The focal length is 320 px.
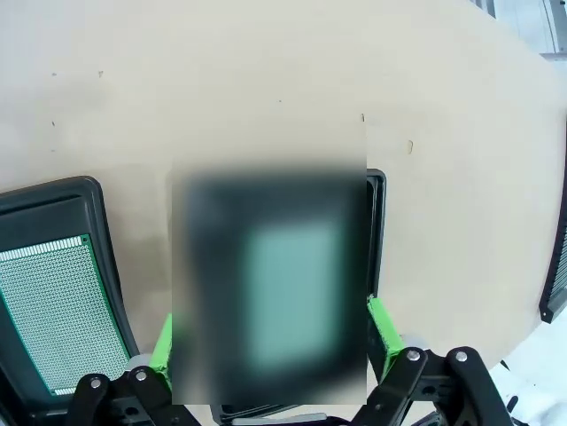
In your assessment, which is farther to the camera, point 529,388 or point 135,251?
point 529,388

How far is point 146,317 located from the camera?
197mm

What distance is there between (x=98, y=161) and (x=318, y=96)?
0.154 metres

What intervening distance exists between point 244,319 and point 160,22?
0.176m

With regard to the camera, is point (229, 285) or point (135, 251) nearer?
point (229, 285)

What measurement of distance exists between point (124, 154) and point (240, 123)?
0.249ft

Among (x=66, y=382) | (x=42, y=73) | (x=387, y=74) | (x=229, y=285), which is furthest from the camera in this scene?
(x=387, y=74)

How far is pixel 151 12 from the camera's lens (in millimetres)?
159

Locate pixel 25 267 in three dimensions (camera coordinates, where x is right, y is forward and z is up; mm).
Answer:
(-164, 154, -32)

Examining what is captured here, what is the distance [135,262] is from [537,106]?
0.575 m

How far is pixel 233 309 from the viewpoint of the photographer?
11.2 centimetres

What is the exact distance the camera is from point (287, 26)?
19.7 centimetres

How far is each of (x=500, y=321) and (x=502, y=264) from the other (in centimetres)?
13.2

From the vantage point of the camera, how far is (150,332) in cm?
19.9

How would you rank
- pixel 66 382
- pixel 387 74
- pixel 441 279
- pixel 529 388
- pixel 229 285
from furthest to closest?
pixel 529 388 > pixel 441 279 > pixel 387 74 > pixel 66 382 > pixel 229 285

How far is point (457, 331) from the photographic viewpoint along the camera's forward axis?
373mm

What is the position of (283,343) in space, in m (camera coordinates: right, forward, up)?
(0.000, 0.109, -0.046)

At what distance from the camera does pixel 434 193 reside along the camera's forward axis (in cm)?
29.0

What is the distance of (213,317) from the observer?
0.110 meters

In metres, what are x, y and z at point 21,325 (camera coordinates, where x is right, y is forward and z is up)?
(-0.179, 0.156, -0.074)

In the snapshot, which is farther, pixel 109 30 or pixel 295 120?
pixel 295 120

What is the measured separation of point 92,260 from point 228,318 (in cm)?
11.9

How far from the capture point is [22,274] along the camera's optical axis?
15.3cm
